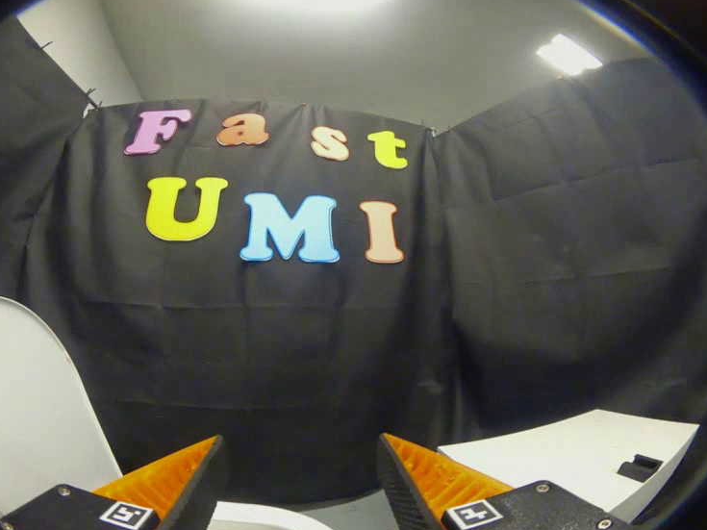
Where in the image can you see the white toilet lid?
(8,402)

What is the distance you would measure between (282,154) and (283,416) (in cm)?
120.0

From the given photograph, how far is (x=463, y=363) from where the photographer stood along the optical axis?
1.131 m

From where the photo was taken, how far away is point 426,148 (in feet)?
5.124

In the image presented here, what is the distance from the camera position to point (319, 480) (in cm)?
90.2

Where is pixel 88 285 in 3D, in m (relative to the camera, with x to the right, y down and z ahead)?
(-0.917, 0.043, 0.821)

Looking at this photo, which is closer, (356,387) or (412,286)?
(356,387)

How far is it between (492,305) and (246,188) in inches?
41.72

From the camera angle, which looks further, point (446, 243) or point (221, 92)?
point (221, 92)

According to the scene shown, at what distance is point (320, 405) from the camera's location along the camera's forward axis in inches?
38.76

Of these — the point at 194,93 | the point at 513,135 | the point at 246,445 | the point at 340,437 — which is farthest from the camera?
the point at 194,93

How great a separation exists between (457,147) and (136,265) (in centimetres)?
152.6

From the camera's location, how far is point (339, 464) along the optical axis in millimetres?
949

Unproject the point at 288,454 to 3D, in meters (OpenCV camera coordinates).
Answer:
(-0.210, 0.748, 0.888)

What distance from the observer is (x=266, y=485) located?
823mm

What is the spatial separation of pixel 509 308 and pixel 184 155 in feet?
4.736

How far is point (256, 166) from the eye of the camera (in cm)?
122.2

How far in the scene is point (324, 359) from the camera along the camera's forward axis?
104.0cm
